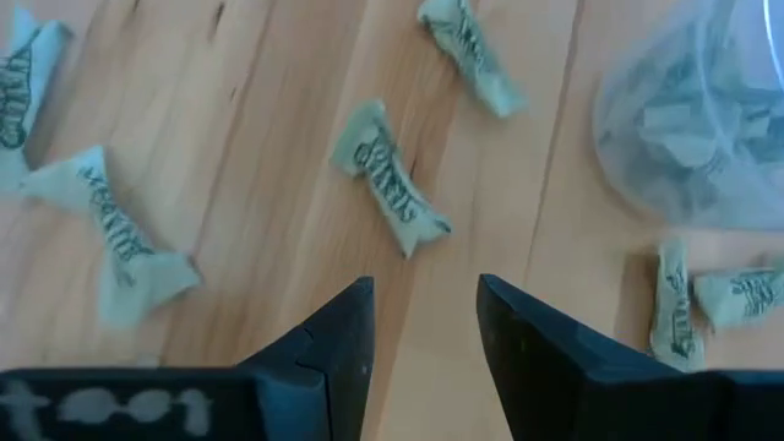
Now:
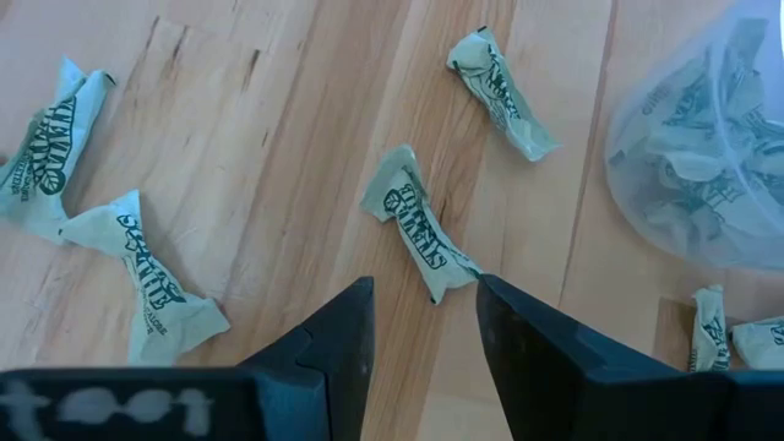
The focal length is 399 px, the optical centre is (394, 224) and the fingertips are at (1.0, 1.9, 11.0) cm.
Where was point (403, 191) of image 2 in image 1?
[373, 145]
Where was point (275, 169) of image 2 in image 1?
[243, 125]
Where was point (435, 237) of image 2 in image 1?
[405, 190]
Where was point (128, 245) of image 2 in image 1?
[93, 198]
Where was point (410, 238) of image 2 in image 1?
[380, 192]
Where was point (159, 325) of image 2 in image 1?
[128, 276]
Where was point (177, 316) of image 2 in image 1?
[145, 268]
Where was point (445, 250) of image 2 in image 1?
[416, 204]
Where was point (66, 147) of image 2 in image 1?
[25, 99]
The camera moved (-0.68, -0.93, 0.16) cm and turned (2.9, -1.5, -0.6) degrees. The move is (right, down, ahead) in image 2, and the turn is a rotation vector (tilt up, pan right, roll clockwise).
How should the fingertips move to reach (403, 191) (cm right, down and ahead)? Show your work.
Same point in image 1: (373, 145)
Lens distortion: small
Corrected for the turn = (373, 145) rotated by (-2.9, 1.5, 0.6) degrees = (384, 166)
Parallax in y = 166 - 191 = -25 px
Pixels from centre = 166 - 224 = -58 px
Depth = (focal length * move down - pixels from centre * move ahead) / parallax = (399 * (-0.93) - (-58) * 0.16) / (-25) = (-371.07 - (-9.28)) / (-25) = -361.79 / (-25) = 14.5 cm
Right of the camera = (x - centre x) * depth / focal length = (403 - 394) * 14.5 / 399 = 0.3 cm
Down from the camera = (y - centre y) * depth / focal length = (191 - 224) * 14.5 / 399 = -1.2 cm
From the fingertips = (right, down, depth) - fingertips = (0.3, -1.2, 14.5) - (1.0, 1.9, 11.0) = (-0.7, -3.1, 3.5) cm
Between the fingers? no
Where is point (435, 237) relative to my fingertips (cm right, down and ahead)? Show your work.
Same point in image 1: (405, 190)
Lens distortion: small
Corrected for the turn = (405, 190) rotated by (-2.9, 1.5, 0.6) degrees = (416, 210)
Parallax in y = 210 - 237 = -27 px
Pixels from centre = 210 - 224 = -14 px
Depth = (focal length * move down - pixels from centre * move ahead) / parallax = (399 * (-0.93) - (-14) * 0.16) / (-27) = (-371.07 - (-2.24)) / (-27) = -368.83 / (-27) = 13.7 cm
Right of the camera = (x - centre x) * depth / focal length = (435 - 394) * 13.7 / 399 = 1.4 cm
Down from the camera = (y - centre y) * depth / focal length = (237 - 224) * 13.7 / 399 = 0.4 cm
From the fingertips = (right, down, depth) - fingertips = (1.4, 0.4, 13.7) - (1.0, 1.9, 11.0) = (0.4, -1.5, 2.7) cm
Between the fingers? no
